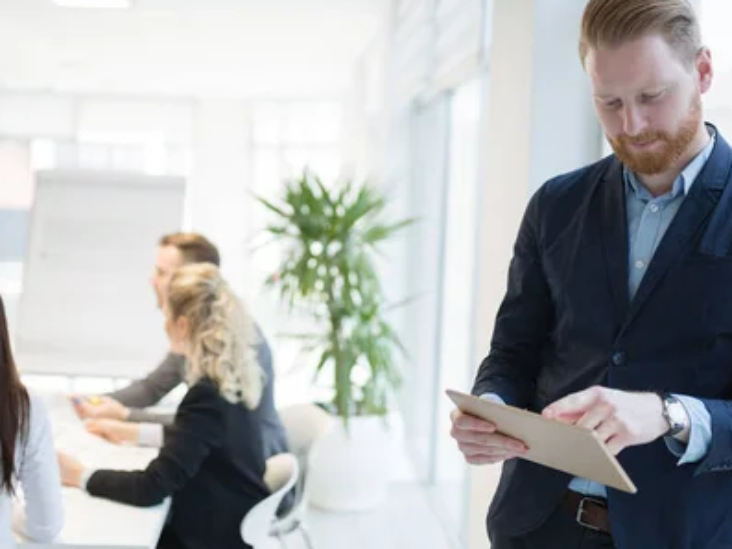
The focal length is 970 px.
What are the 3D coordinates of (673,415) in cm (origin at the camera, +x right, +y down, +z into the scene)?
(38, 17, 122)

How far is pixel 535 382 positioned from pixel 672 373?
0.99 ft

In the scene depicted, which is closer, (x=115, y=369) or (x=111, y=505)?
(x=111, y=505)

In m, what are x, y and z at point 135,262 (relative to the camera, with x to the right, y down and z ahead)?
(-1.25, -0.06, 5.23)

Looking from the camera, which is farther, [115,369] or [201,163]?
[201,163]

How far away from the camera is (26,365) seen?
16.7 ft

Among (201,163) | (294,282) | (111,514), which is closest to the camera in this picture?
(111,514)

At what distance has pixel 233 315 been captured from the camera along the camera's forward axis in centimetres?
285

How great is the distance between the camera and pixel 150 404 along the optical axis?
403 centimetres

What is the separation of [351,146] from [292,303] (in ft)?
19.7

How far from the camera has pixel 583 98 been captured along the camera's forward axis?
2.67 meters

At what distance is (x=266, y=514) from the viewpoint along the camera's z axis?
2712 millimetres

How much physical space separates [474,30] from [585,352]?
8.34ft

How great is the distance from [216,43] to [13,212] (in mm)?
6259

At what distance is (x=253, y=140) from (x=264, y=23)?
6.39m

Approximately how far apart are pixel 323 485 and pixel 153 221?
1686 mm

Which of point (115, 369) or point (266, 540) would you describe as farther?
point (115, 369)

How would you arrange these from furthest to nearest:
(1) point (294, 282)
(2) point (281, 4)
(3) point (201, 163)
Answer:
1. (3) point (201, 163)
2. (2) point (281, 4)
3. (1) point (294, 282)

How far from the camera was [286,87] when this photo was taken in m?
13.7

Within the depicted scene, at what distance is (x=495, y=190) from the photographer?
9.85ft

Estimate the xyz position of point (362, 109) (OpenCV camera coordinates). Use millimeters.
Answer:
(-37, -1620, 9528)

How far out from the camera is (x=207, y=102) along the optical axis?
48.4 ft

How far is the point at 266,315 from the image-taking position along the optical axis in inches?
521
